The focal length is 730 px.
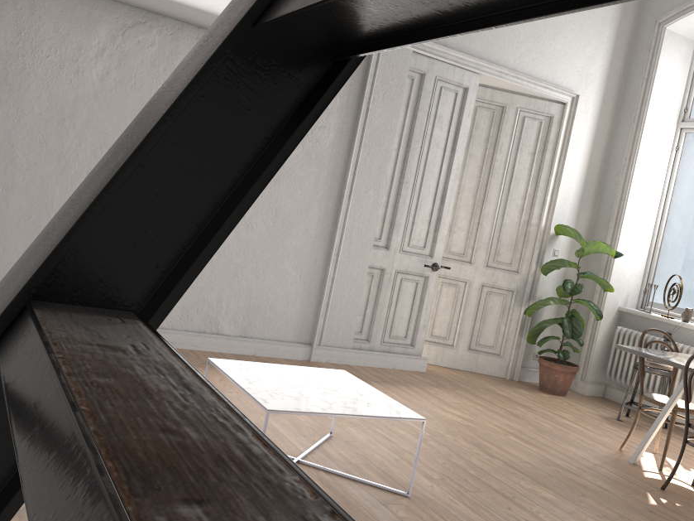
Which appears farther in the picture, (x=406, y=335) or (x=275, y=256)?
(x=406, y=335)

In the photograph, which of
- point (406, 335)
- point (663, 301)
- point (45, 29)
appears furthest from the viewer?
point (663, 301)

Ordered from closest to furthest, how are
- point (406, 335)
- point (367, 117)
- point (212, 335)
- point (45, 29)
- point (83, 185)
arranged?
point (83, 185) → point (45, 29) → point (212, 335) → point (367, 117) → point (406, 335)

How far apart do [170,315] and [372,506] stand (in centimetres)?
286

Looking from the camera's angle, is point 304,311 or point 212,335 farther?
point 304,311

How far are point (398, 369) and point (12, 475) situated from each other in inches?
254

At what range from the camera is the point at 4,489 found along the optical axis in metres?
0.44

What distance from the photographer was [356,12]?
15.9 inches

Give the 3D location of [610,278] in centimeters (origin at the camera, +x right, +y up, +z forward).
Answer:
(264, -18, 745)

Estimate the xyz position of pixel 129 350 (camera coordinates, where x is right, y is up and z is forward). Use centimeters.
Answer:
(-11, -4, 36)

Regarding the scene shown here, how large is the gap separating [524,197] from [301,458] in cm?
442

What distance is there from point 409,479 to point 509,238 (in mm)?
4025

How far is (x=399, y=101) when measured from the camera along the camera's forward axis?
6.41 m

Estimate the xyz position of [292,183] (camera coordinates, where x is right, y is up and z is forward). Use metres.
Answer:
(-0.45, 0.64, 6.05)

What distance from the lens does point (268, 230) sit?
6.01 m

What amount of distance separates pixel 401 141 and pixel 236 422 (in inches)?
250

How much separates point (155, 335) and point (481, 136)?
7.15 m

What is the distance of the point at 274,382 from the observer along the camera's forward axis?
3.67 metres

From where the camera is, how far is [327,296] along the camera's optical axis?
6357 mm

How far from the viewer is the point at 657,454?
560 centimetres

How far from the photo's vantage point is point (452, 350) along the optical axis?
7414mm

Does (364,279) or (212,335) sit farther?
(364,279)

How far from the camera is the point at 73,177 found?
5224 millimetres
